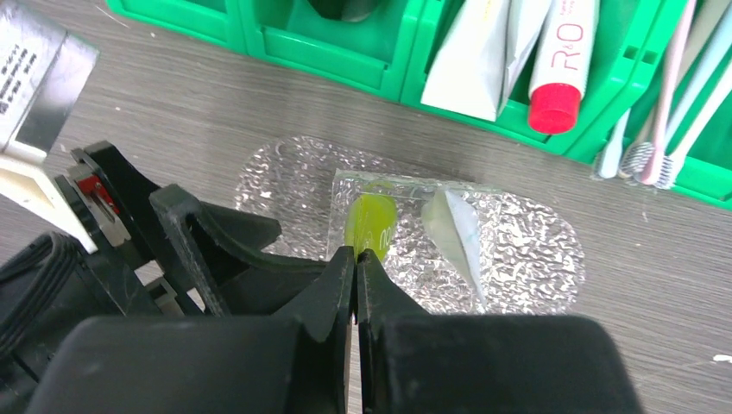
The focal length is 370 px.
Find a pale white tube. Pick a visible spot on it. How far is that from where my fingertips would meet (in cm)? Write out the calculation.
Where the fingertips would meet: at (353, 257), depth: about 14.9 cm
Pale white tube: at (560, 73), depth: about 21.8 cm
Ahead = object depth - fingertip depth = 21.8 - 14.9 = 6.9 cm
Right of the fingertips: about 12.1 cm
Down from the fingertips: about -10.0 cm
Distance = sqrt(ahead^2 + right^2 + down^2) = sqrt(6.9^2 + 12.1^2 + (-10.0)^2) = 17.1 cm
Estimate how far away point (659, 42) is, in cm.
19.8
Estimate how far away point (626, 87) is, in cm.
20.4
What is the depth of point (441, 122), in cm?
29.6
